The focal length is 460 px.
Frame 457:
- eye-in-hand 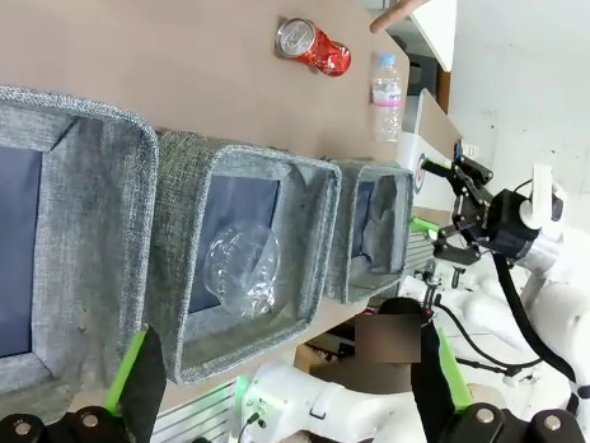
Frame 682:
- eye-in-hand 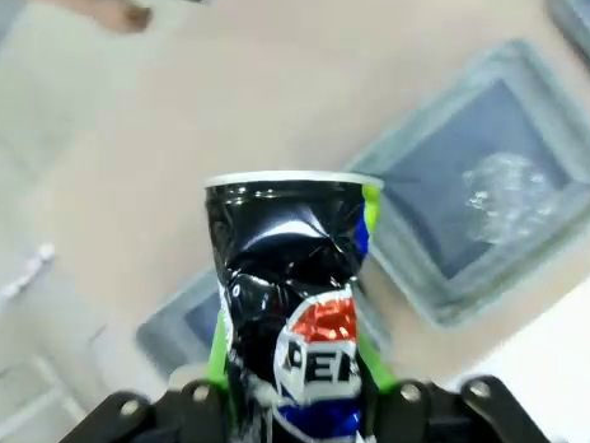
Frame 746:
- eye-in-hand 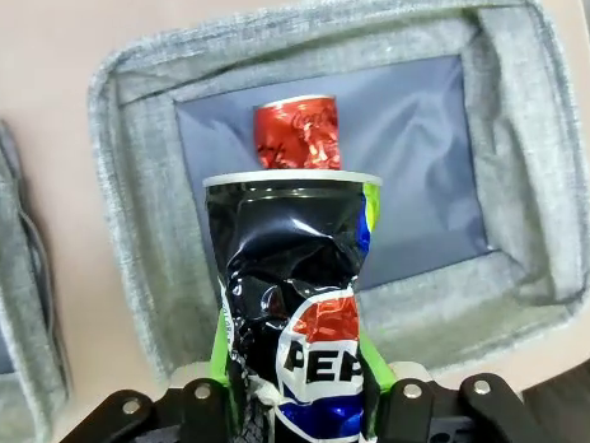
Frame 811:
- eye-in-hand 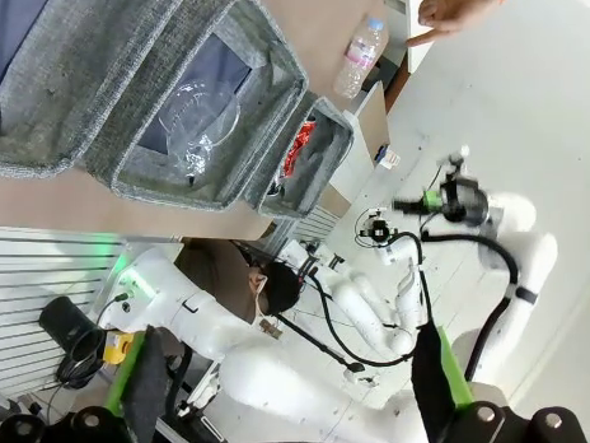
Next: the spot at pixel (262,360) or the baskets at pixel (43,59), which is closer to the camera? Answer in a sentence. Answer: Of the baskets at pixel (43,59) and the spot at pixel (262,360), the one nearer the lens is the baskets at pixel (43,59).
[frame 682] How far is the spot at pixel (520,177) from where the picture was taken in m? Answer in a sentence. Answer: The spot at pixel (520,177) lies at roughly 0.5 m from the camera.
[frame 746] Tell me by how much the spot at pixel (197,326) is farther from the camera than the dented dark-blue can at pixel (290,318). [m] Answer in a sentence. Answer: The depth offset of the spot at pixel (197,326) relative to the dented dark-blue can at pixel (290,318) is 0.2 m.
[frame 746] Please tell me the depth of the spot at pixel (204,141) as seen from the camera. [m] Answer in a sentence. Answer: The estimated depth of the spot at pixel (204,141) from the camera is 0.3 m.
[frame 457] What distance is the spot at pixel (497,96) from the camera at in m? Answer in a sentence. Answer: The spot at pixel (497,96) appears at a camera distance of 3.2 m.
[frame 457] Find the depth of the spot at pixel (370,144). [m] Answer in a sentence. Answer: Measured from the camera, the spot at pixel (370,144) is 0.9 m away.
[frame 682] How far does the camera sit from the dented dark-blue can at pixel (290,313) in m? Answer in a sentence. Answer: The scene depth at the dented dark-blue can at pixel (290,313) is 0.1 m.
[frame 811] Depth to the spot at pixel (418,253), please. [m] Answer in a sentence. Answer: Judging by eye, the spot at pixel (418,253) is 2.0 m from the camera.
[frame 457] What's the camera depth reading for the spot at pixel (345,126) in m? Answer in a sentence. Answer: Judging by eye, the spot at pixel (345,126) is 0.8 m from the camera.
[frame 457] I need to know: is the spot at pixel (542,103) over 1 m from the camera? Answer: yep
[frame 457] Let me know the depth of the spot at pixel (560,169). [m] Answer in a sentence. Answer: The spot at pixel (560,169) appears at a camera distance of 3.0 m.
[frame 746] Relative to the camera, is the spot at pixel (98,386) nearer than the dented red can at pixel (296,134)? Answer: nope
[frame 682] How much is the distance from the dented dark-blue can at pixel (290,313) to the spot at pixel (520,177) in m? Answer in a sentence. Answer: Going straight from the dented dark-blue can at pixel (290,313) to the spot at pixel (520,177) covers 0.5 m.
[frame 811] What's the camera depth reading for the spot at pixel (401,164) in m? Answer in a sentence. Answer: The camera is separated from the spot at pixel (401,164) by 3.6 m.
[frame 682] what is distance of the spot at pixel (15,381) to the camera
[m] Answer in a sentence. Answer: The camera's distance to the spot at pixel (15,381) comes out to 2.0 m.
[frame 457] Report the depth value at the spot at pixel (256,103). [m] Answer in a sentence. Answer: Judging by eye, the spot at pixel (256,103) is 0.5 m from the camera.
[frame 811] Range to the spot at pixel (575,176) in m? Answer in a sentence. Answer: Seen from the camera, the spot at pixel (575,176) lies at a depth of 3.1 m.
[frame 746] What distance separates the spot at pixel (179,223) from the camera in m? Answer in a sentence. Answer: The camera is separated from the spot at pixel (179,223) by 0.3 m.
